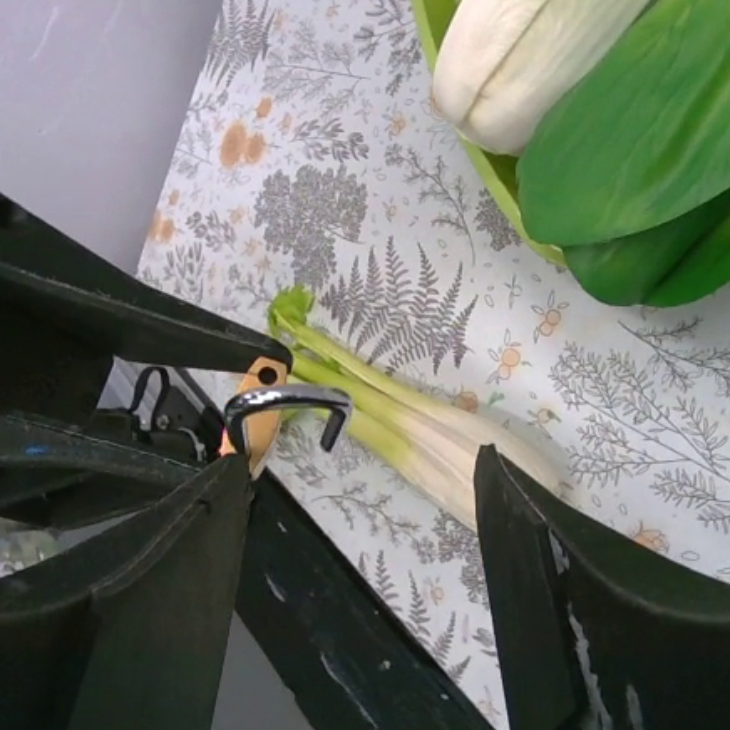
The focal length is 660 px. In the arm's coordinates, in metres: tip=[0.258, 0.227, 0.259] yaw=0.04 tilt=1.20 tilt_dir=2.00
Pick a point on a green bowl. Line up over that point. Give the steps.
Green bowl: pixel (432, 4)
Spot straight below the gripper: (719, 477)
Gap right in the image ≈ -0.104 m
Gap up in the image ≈ 0.269 m
Image right, in the arm's axes = (cos(yaw), sin(yaw)) = (cos(0.04), sin(0.04)) = (0.999, 0.040)
Image up, in the arm's axes = (-sin(yaw), cos(yaw)) = (-0.040, 0.999)
Move = gap right × image right + gap up × image up = -0.104 × (0.999, 0.040) + 0.269 × (-0.040, 0.999) = (-0.115, 0.265) m
Target = tip + move = (0.258, 0.227) + (-0.115, 0.265) = (0.143, 0.492) m
Distance to move = √((-0.115)² + 0.265²) = 0.289 m
Already lined up (within 0.02 m)? 0.289 ≥ 0.02, so no
